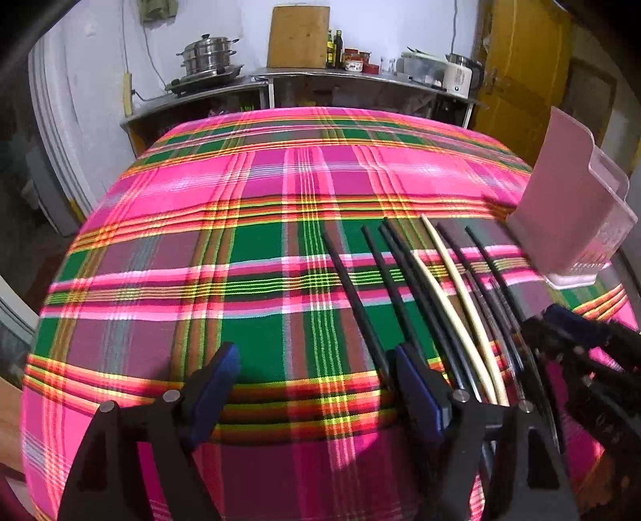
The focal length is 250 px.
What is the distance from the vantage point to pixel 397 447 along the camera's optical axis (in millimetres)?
92

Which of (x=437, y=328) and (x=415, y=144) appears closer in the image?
(x=437, y=328)

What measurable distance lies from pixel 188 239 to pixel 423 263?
0.170 meters

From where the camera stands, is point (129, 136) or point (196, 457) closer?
point (196, 457)

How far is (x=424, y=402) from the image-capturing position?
0.073m

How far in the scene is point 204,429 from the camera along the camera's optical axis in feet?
0.222

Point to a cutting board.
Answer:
(298,36)

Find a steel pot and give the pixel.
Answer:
(208, 55)

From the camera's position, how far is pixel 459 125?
1.017 metres

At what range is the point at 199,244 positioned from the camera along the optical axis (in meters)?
0.162

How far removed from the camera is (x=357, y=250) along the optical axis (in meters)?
0.162

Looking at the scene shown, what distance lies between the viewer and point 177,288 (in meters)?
0.140

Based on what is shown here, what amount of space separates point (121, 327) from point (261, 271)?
0.102 metres

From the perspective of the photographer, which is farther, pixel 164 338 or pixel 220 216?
pixel 220 216

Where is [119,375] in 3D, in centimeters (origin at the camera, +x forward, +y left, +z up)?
(10.2, 11.7, -5.6)

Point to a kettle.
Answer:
[457,76]

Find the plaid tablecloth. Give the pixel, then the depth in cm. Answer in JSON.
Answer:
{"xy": [200, 240], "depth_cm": 16.4}

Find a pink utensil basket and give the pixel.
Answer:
(568,224)

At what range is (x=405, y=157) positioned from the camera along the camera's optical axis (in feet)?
0.834

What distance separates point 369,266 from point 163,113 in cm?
137.1

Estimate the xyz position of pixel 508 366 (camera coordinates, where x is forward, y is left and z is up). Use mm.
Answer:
(111, -118, -53)

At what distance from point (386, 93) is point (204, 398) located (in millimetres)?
1603
